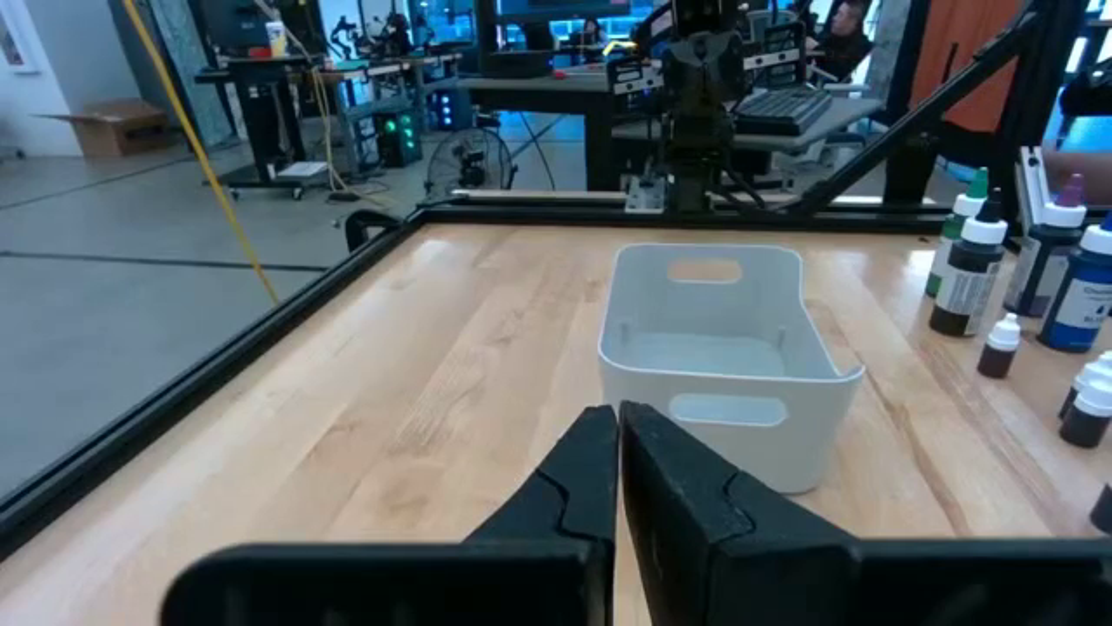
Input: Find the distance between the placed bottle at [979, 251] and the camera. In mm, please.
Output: 438 millimeters
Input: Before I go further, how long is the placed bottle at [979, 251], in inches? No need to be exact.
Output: 5 inches
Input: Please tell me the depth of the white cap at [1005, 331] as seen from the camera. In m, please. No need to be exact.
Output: 0.41 meters
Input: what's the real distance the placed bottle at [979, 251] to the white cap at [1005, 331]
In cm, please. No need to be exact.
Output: 7 centimeters
